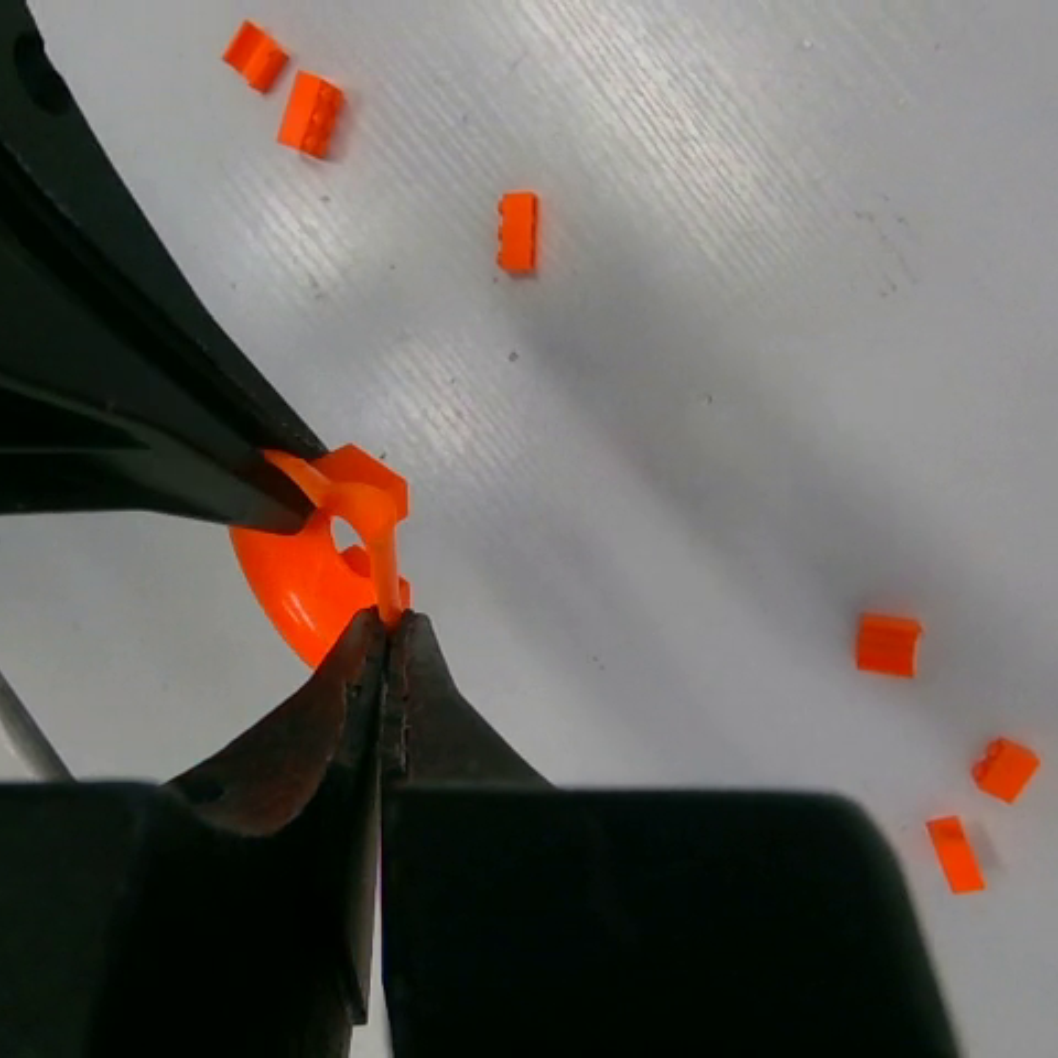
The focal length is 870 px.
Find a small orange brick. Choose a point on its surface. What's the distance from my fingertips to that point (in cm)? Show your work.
Where the fingertips would meet: at (391, 632), depth ~ 14.9 cm
Small orange brick: at (1006, 770), depth ~ 25.3 cm
Forward = object depth - fingertip depth = 25.3 - 14.9 = 10.4 cm
Right of the fingertips ~ 17.7 cm
Down from the fingertips ~ 5.4 cm
Distance = sqrt(forward**2 + right**2 + down**2) = sqrt(10.4**2 + 17.7**2 + 5.4**2) = 21.2 cm
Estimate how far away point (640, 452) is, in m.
0.281
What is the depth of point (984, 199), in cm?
23.5
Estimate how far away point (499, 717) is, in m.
0.315
